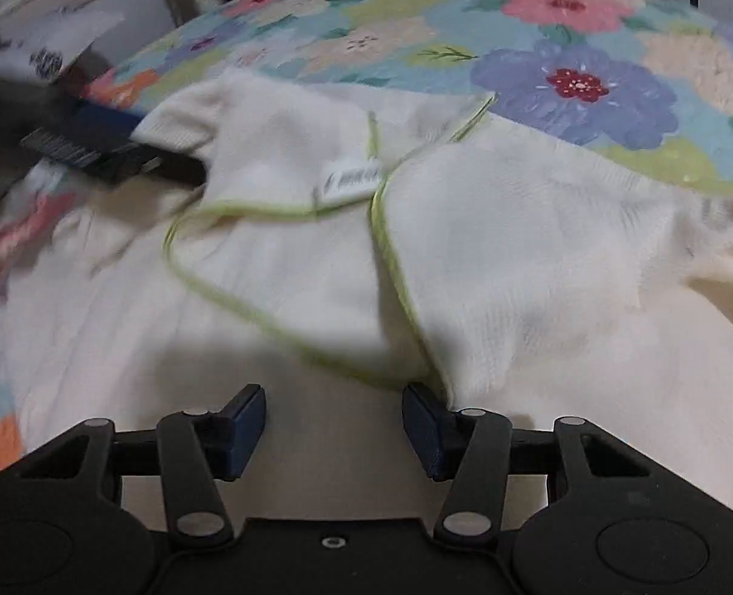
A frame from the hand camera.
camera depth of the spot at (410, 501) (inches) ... 4.9
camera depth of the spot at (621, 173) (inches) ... 7.9
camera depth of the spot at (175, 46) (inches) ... 26.1
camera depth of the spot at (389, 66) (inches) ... 13.7
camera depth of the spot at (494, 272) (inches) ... 5.1
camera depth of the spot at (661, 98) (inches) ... 9.8
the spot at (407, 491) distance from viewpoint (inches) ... 5.0
